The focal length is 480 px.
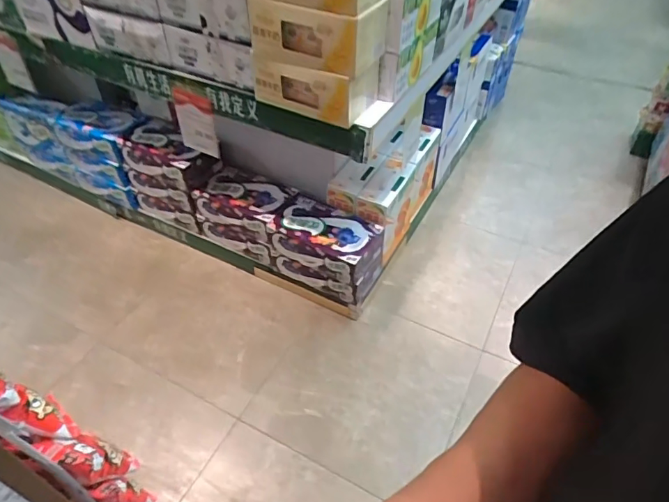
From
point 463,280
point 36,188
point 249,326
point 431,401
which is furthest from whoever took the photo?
point 36,188

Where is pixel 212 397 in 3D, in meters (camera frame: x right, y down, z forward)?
(-0.384, 0.459, 1.497)

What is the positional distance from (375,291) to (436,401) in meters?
0.44

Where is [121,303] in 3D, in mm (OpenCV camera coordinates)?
(-767, 190, 1716)

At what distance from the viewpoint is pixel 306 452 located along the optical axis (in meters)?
1.38

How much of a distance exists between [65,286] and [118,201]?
39.4cm

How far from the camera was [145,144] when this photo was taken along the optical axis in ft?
5.45

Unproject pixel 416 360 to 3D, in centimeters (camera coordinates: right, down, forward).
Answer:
(27.5, 36.6, 159.6)

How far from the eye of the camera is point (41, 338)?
5.223 feet

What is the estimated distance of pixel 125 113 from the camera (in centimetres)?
176.7

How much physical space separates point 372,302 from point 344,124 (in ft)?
2.50

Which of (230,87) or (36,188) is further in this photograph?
(36,188)

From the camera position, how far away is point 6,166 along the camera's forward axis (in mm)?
2078

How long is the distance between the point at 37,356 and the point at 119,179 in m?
0.69

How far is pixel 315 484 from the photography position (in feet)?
4.39

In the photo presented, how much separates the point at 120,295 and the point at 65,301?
0.595ft

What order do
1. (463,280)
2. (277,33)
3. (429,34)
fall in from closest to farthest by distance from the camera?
(277,33)
(429,34)
(463,280)

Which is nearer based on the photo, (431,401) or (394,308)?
(431,401)

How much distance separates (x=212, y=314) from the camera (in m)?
1.69

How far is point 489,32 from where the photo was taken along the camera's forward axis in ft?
6.09

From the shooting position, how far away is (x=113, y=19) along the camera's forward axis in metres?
1.29

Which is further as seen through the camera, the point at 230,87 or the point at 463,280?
the point at 463,280

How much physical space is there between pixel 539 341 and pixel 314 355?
1.27 metres
